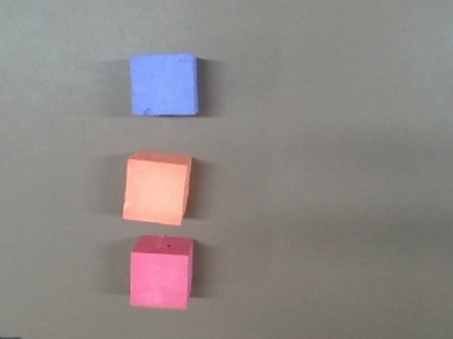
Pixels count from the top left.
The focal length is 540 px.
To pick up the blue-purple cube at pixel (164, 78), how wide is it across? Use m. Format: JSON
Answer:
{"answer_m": 0.064}
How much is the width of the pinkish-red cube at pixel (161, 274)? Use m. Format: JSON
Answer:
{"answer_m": 0.065}
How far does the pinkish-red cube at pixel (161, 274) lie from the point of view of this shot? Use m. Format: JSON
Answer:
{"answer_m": 0.556}
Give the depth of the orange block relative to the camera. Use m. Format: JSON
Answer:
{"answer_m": 0.542}
